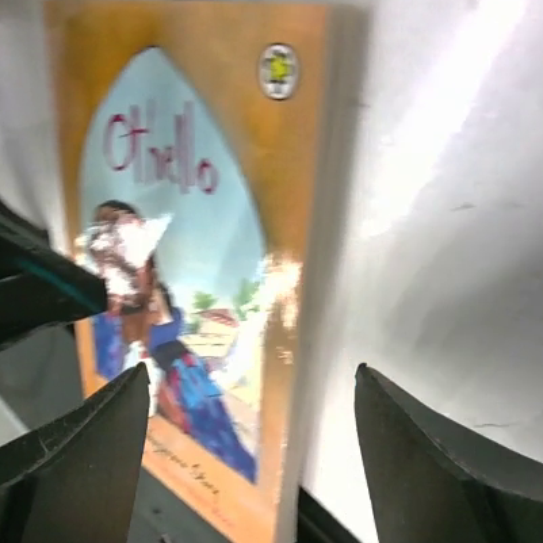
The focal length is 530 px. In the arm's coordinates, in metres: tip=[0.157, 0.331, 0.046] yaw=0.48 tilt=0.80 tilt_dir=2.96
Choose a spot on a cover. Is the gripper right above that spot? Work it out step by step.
Cover: at (188, 102)
Going straight down, the gripper lands at: (302, 346)
Error right in the picture ≈ -0.043 m
Error up in the picture ≈ 0.071 m
Picture right, in the arm's axes = (cos(yaw), sin(yaw)) = (cos(0.48), sin(0.48)) = (0.887, 0.462)
Picture up, in the arm's axes = (-sin(yaw), cos(yaw)) = (-0.462, 0.887)
Move = error right × picture right + error up × picture up = -0.043 × (0.887, 0.462) + 0.071 × (-0.462, 0.887) = (-0.071, 0.043) m
Target = tip + move = (0.157, 0.331) + (-0.071, 0.043) = (0.086, 0.374) m
Length of the move = √((-0.071)² + 0.043²) = 0.083 m
Lined up (within 0.02 m)? 0.083 ≥ 0.02, so no
